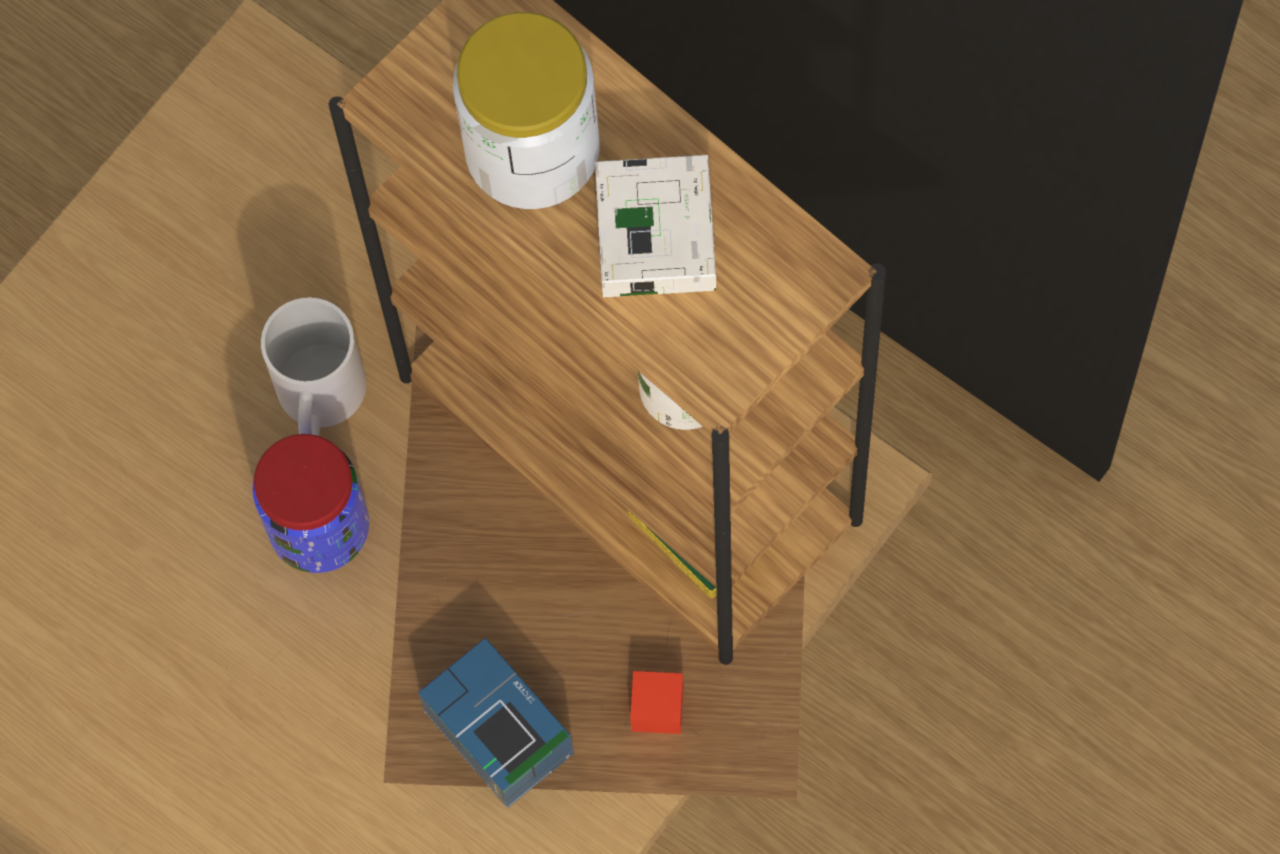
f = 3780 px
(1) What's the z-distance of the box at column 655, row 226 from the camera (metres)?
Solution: ~2.45 m
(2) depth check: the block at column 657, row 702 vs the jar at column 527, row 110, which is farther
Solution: the block
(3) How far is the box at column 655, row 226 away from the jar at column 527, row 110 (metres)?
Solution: ~0.13 m
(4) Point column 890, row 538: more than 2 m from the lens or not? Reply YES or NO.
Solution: YES
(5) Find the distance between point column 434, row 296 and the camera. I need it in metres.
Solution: ~2.85 m
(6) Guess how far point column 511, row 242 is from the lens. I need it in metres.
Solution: ~2.48 m
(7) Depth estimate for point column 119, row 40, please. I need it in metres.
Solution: ~4.07 m
